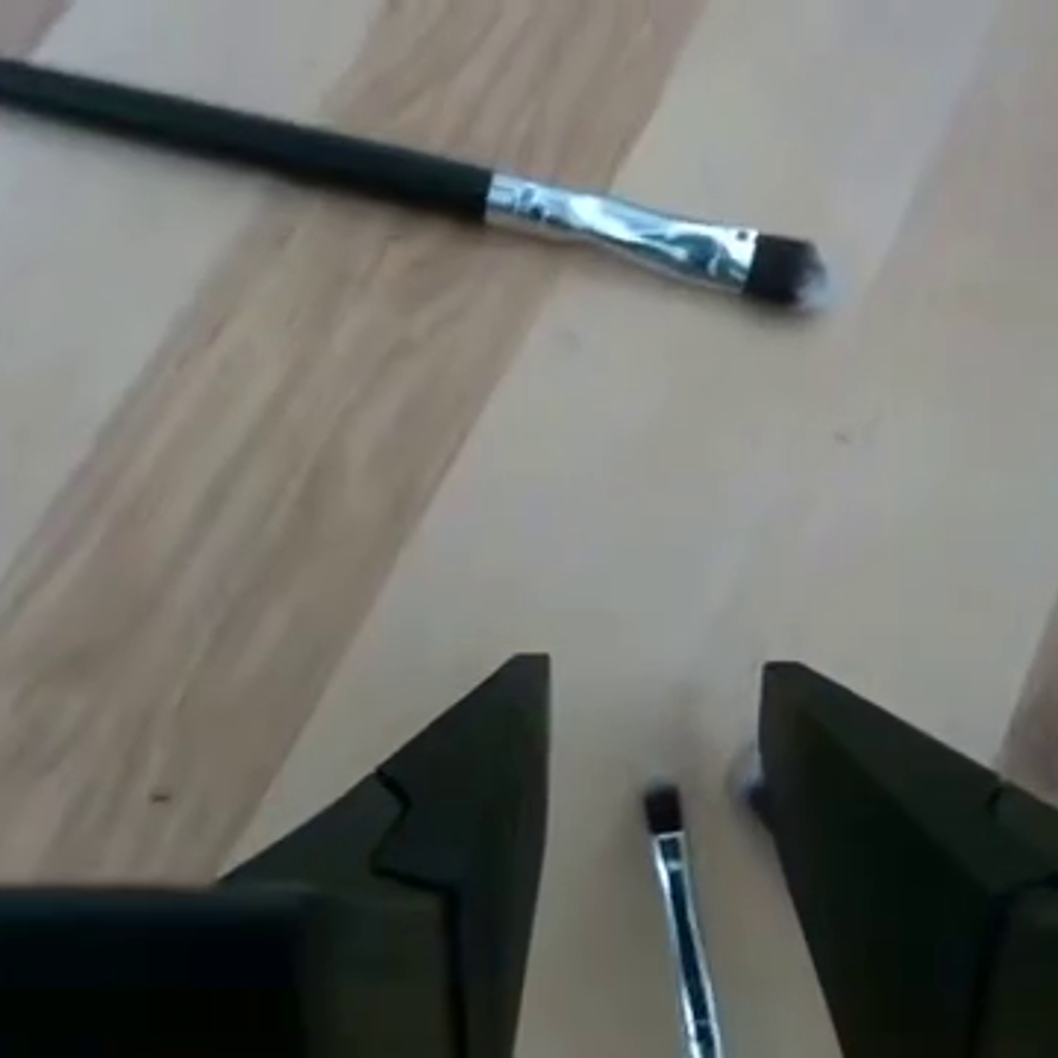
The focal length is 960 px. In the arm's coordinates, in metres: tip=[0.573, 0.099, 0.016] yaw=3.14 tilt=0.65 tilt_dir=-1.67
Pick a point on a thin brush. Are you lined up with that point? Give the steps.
Thin brush: pixel (674, 894)
Where the gripper would land if it went straight down: (632, 715)
Error right in the picture ≈ 0.005 m
Error up in the picture ≈ -0.023 m
Picture right, in the arm's axes = (cos(yaw), sin(yaw)) = (cos(3.14), sin(3.14)) = (-1.000, 0.002)
Picture up, in the arm's axes = (-sin(yaw), cos(yaw)) = (-0.002, -1.000)
Move = error right × picture right + error up × picture up = 0.005 × (-1.000, 0.002) + (-0.023) × (-0.002, -1.000) = (-0.005, 0.023) m
New position = tip + move = (0.573, 0.099) + (-0.005, 0.023) = (0.568, 0.122) m
Length of the move = √((-0.005)² + 0.023²) = 0.024 m
Lined up (within 0.02 m)? 0.024 ≥ 0.02, so no
